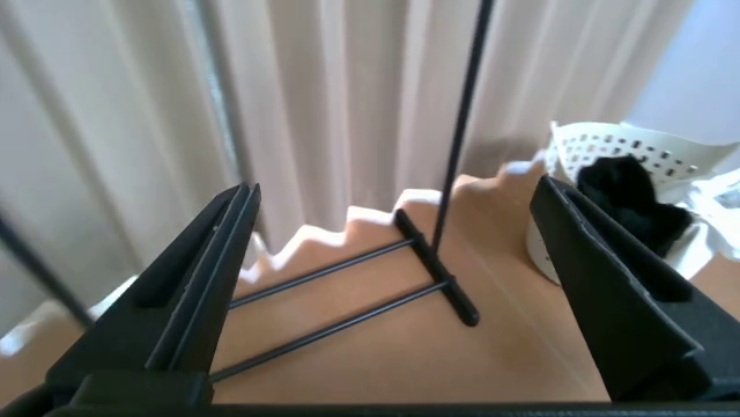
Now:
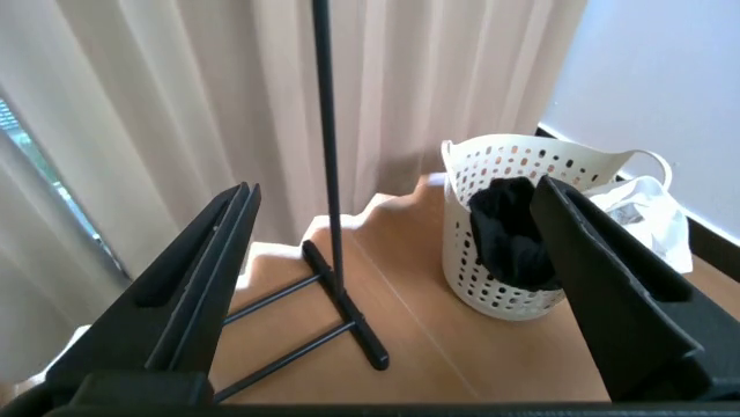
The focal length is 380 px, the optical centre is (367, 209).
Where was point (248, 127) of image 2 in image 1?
[375, 96]
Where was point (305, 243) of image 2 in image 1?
[398, 211]
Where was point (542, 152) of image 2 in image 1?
[636, 142]
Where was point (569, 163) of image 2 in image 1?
[663, 155]
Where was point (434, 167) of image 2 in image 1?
[517, 154]
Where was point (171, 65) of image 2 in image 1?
[333, 33]
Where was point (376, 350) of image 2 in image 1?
[468, 308]
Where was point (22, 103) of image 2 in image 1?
[231, 54]
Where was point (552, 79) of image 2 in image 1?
[643, 78]
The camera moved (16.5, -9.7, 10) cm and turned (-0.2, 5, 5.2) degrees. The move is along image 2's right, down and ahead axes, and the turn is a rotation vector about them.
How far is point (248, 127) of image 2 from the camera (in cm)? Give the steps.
Match in image 1: (375, 96)
Lens distortion: small
Without the rotation = (375, 96) rotated by (0.2, -5, -5.2) degrees = (331, 95)
Disparity in x = 331 - 248 = 83 px
Pixels from centre = 331 - 367 = -36 px
Depth = (focal length * move right - pixels from centre * move ahead) / disparity = (380 * 16.5 - (-36) * 10) / 83 = (6270 - (-360)) / 83 = 6630 / 83 = 79.9 cm
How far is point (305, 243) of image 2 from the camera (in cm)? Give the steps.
Match in image 1: (398, 211)
Lens distortion: small
Without the rotation = (398, 211) rotated by (0.2, -5, -5.2) degrees = (365, 208)
Disparity in x = 365 - 305 = 60 px
Pixels from centre = 365 - 367 = -2 px
Depth = (focal length * move right - pixels from centre * move ahead) / disparity = (380 * 16.5 - (-2) * 10) / 60 = (6270 - (-20)) / 60 = 6290 / 60 = 104.8 cm
